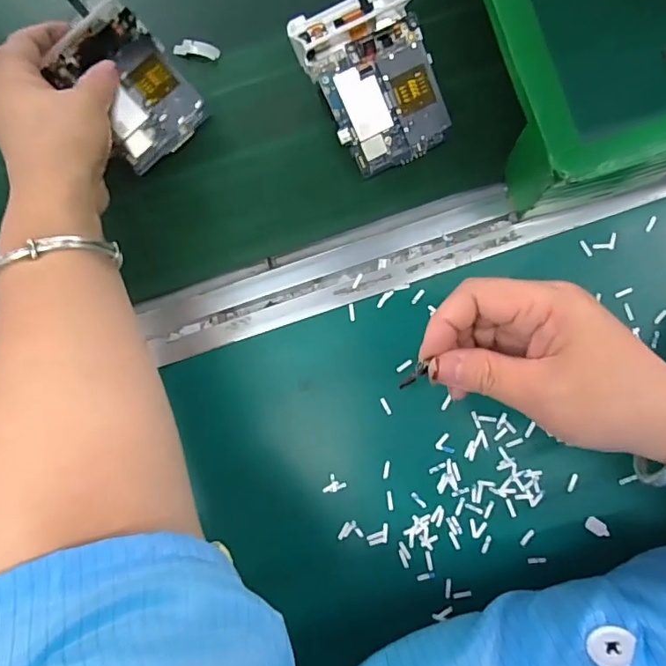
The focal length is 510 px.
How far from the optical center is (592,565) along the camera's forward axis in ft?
1.063

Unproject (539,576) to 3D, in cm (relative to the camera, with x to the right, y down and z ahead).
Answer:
(12.9, 15.2, 32.3)

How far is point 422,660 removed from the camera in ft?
0.738

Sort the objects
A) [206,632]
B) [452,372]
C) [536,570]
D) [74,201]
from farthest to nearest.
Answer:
[536,570]
[74,201]
[452,372]
[206,632]

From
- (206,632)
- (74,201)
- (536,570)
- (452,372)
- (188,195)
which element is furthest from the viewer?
(188,195)

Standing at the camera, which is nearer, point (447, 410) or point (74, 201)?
point (74, 201)

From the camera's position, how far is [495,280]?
0.769 ft

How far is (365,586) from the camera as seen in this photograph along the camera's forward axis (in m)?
0.332

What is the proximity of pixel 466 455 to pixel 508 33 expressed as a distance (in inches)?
9.84

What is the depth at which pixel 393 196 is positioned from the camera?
0.376m

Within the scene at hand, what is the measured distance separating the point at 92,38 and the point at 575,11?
0.964 ft

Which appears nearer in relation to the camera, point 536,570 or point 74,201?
point 74,201

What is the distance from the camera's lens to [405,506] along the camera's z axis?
1.098ft

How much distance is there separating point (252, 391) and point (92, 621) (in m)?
0.174

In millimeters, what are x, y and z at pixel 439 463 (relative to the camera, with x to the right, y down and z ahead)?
(69, 85, 336)

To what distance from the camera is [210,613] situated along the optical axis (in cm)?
21.3

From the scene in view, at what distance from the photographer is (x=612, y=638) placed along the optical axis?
8.27 inches

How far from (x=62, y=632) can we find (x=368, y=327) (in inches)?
8.99

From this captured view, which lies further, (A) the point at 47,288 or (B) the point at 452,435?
(B) the point at 452,435

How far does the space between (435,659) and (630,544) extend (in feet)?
0.554

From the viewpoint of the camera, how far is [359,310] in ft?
1.139

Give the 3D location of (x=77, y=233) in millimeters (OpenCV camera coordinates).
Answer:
(-135, -53, 270)

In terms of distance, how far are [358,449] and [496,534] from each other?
0.332ft
